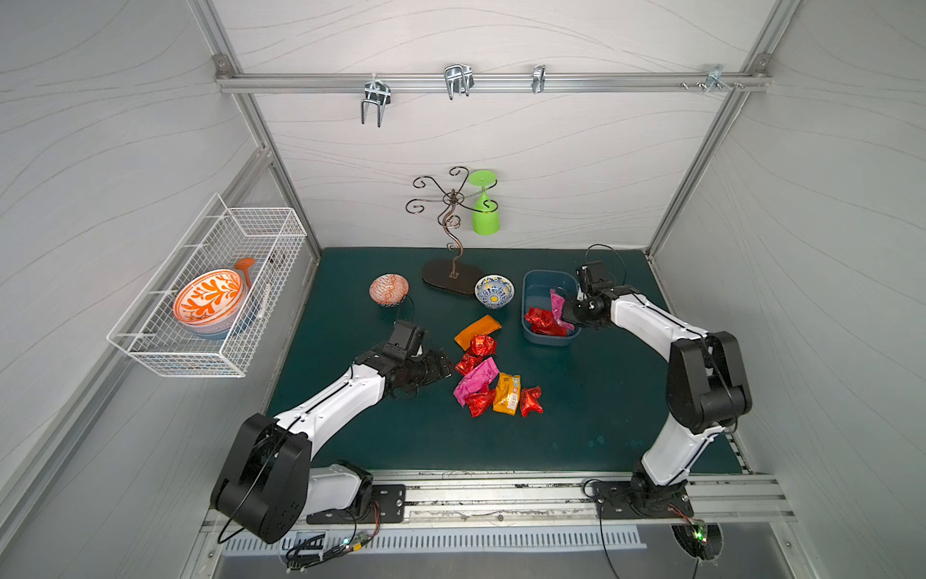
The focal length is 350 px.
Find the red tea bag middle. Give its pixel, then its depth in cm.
(468, 361), 94.1 cm
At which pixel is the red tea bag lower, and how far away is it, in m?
(481, 401), 0.867 m
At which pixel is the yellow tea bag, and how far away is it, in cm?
(507, 392), 87.9 cm
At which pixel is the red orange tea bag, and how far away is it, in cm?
(482, 344), 96.8 cm
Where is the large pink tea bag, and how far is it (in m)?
(484, 373), 0.907 m
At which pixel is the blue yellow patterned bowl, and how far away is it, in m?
(494, 291), 1.120 m
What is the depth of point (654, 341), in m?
0.58
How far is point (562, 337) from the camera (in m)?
1.01
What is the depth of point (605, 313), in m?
0.70
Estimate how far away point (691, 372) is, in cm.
49.3
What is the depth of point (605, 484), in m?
0.77
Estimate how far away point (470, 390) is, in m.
0.89
